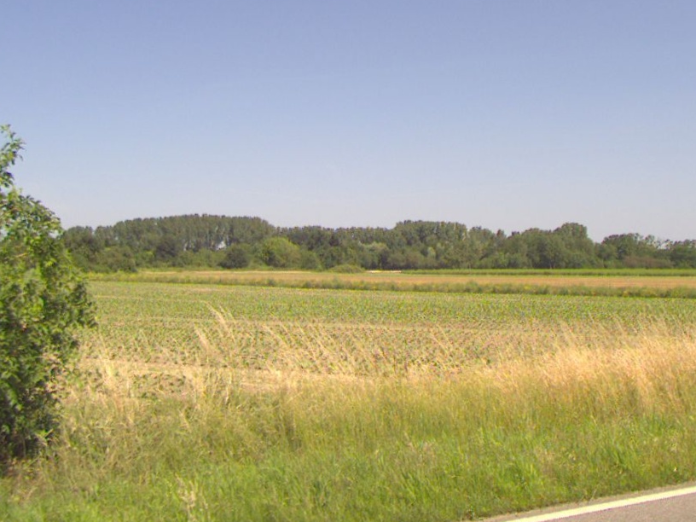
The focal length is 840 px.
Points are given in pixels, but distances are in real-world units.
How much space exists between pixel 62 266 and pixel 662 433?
4865mm

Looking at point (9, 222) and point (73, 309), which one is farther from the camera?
point (73, 309)

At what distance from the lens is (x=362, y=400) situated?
7563 mm

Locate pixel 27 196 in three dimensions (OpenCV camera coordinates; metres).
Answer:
(-2.57, -0.50, 6.64)

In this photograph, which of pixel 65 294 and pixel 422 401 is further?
pixel 422 401

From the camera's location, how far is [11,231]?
5876mm

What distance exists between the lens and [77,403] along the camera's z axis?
710 centimetres

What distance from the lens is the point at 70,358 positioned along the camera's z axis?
7025 mm

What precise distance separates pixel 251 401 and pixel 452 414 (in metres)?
1.88

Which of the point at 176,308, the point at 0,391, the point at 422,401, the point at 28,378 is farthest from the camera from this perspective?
the point at 176,308

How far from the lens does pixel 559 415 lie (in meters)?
8.29

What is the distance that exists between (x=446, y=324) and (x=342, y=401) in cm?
3044

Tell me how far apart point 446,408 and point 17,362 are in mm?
4048

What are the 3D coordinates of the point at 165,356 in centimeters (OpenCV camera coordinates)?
(-477, 237, 2180)

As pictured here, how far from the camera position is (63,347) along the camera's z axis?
6.23 meters

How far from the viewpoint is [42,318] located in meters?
6.62

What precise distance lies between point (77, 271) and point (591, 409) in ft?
17.3

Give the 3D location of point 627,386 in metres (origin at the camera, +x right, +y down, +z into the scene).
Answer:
(2.91, 1.26, 8.87)

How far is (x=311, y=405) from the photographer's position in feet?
23.7

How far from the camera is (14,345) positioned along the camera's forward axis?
5.67 metres

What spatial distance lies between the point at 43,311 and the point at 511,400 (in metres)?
4.53

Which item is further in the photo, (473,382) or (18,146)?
(473,382)

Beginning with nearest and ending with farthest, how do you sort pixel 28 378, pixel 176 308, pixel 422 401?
pixel 28 378 < pixel 422 401 < pixel 176 308
